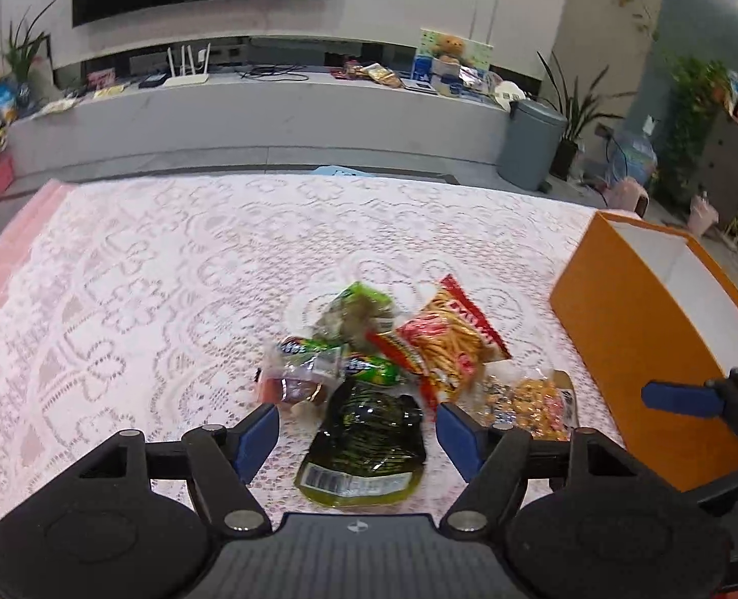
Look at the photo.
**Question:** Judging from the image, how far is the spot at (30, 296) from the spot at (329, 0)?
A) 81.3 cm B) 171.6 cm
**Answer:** B)

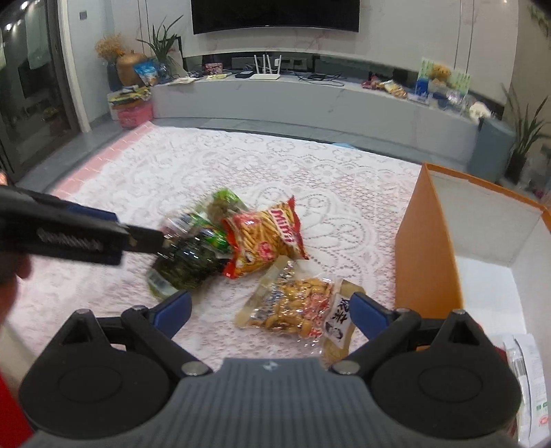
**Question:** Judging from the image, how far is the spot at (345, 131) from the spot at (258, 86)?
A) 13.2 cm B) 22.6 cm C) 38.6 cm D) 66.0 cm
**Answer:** D)

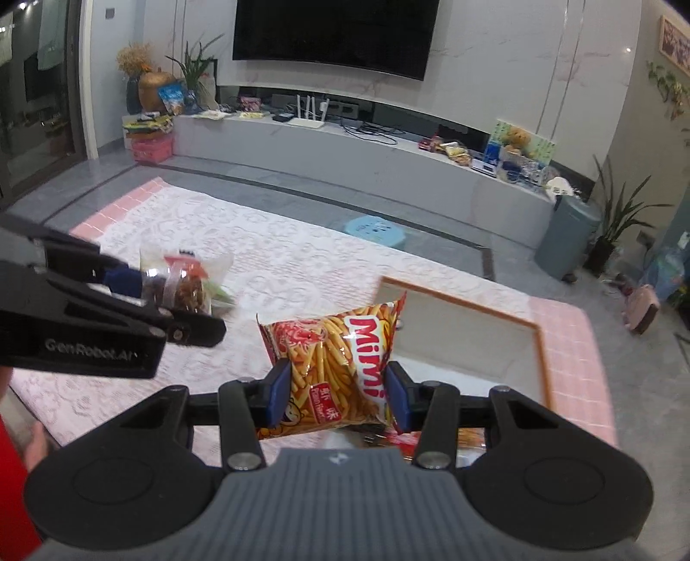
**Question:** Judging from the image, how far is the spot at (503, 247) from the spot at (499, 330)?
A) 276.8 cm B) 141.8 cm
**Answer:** B)

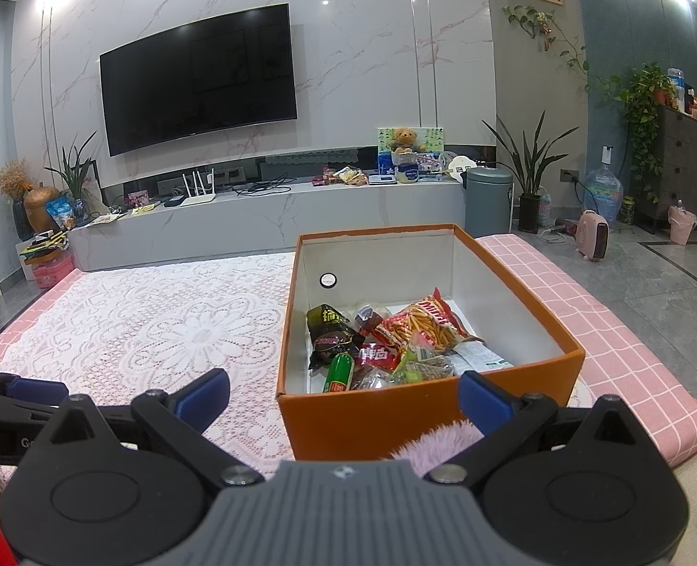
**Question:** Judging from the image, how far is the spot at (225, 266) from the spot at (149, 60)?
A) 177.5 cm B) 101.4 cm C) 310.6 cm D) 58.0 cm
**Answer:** A)

